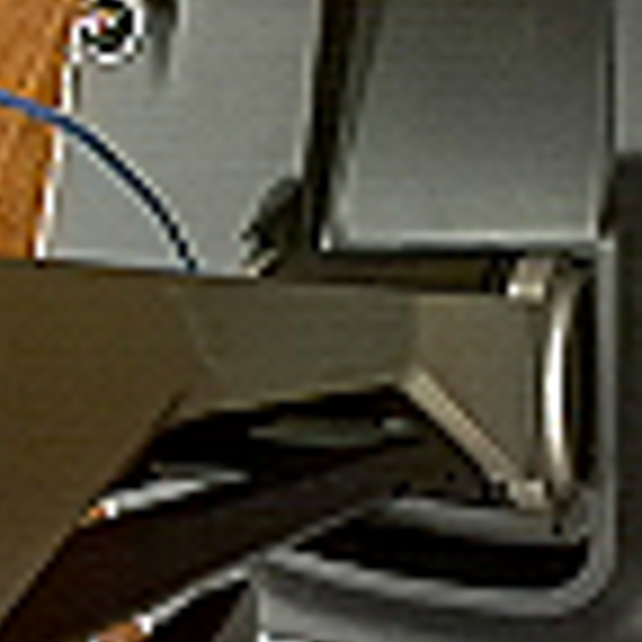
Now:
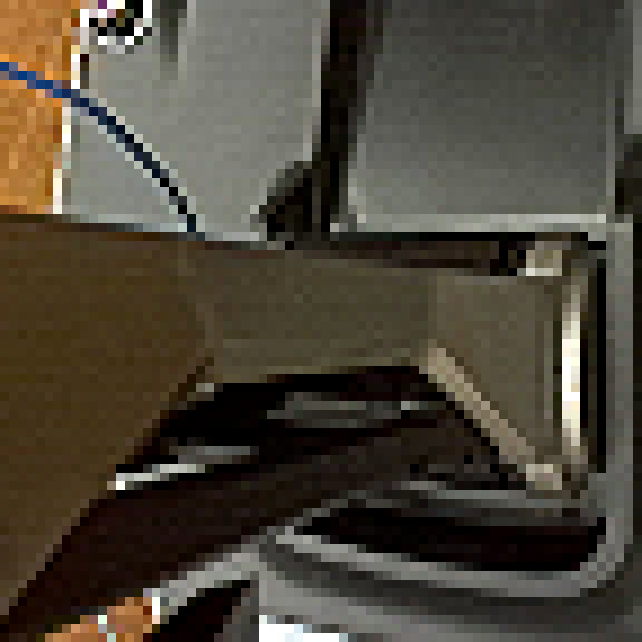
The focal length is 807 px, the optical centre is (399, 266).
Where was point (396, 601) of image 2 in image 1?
[389, 620]
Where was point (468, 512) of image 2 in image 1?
[456, 530]
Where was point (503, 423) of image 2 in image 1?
[486, 442]
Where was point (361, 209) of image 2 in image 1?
[351, 225]
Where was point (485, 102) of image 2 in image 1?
[475, 119]
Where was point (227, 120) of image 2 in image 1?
[218, 136]
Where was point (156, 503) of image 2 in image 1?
[140, 535]
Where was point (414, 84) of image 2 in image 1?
[404, 101]
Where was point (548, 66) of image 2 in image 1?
[537, 84]
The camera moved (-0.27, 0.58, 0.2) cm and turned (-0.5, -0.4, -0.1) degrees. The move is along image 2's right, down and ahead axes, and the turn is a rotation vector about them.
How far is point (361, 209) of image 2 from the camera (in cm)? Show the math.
Match in image 1: (351, 225)
Lens distortion: small
With the camera's turn undone = (351, 225) rotated by (0.5, 0.4, 0.1) degrees = (357, 218)
Parallax in y = 218 - 209 = 9 px, too small to triangulate
Estimated depth ≈ 50.8 cm
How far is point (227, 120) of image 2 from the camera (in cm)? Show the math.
Match in image 1: (218, 136)
Lens distortion: small
With the camera's turn undone = (218, 136) rotated by (0.5, 0.4, 0.1) degrees = (224, 129)
Parallax in y = 129 - 120 = 9 px, too small to triangulate
Estimated depth ≈ 53.5 cm
